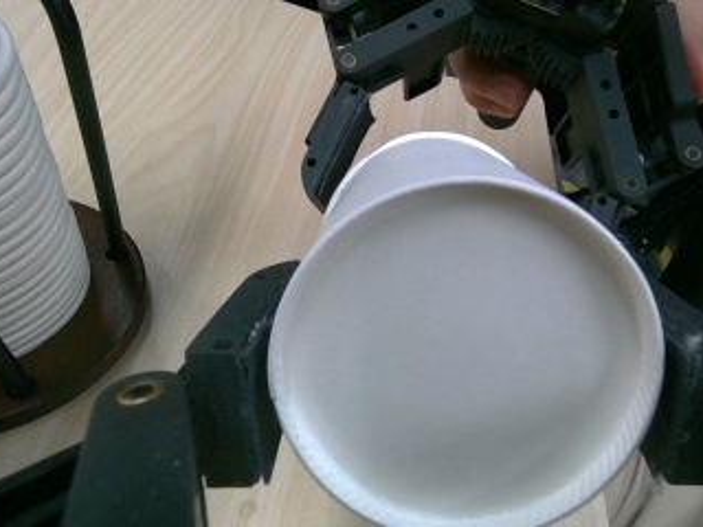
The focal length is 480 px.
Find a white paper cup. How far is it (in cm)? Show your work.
Location: (466, 350)
Endpoints: (308, 255), (622, 461)
Apparent size = sqrt((622 - 308)^2 + (461 - 255)^2) = 376 px
Physical size ≈ 5.8 cm
Depth = focal length * physical size / apparent size = 480 * 5.8 / 376 = 7.4 cm
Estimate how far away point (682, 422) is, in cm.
7.3
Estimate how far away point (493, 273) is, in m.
0.073
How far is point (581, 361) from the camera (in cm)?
7.5
